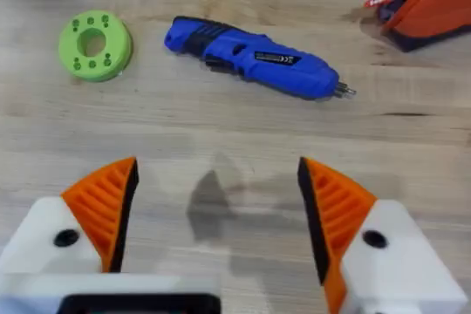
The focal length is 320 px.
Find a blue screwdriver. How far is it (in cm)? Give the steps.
Position in the image: (256, 64)
Edge pixels: (169, 30), (345, 87)
Size in pixels = sqrt((345 - 169)^2 + (87 - 30)^2) = 185 px
Actual size ≈ 21.9 cm
Distance from the camera = focal length * actual size / size in pixels = 320 * 21.9 / 185 = 37.9 cm
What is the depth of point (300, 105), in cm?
38.5
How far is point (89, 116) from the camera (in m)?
0.40
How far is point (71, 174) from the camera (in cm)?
39.8
